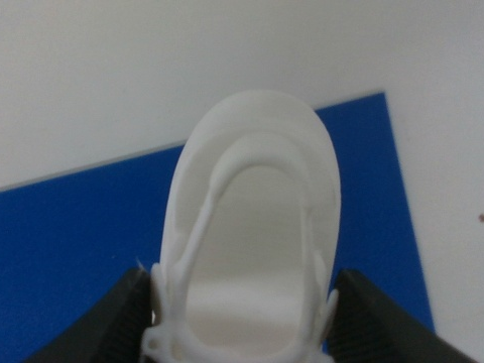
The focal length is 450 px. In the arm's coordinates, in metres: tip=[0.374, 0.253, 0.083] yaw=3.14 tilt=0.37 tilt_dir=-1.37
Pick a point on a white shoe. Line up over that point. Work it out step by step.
White shoe: pixel (244, 311)
Spot straight below the gripper: (235, 301)
Gap right in the image ≈ 0.003 m
Gap up in the image ≈ -0.003 m
Image right, in the arm's axes = (cos(yaw), sin(yaw)) = (cos(3.14), sin(3.14)) = (-1.000, 0.002)
Image up, in the arm's axes = (-sin(yaw), cos(yaw)) = (-0.002, -1.000)
Move = gap right * image right + gap up * image up = 0.003 * (-1.000, 0.002) + (-0.003) * (-0.002, -1.000) = (-0.003, 0.003) m
Target = tip + move = (0.374, 0.253) + (-0.003, 0.003) = (0.371, 0.256) m
Distance to move = sqrt((-0.003)^2 + 0.003^2) = 0.004 m
Lined up before the move (within 0.02 m)? 0.004 < 0.02, so yes
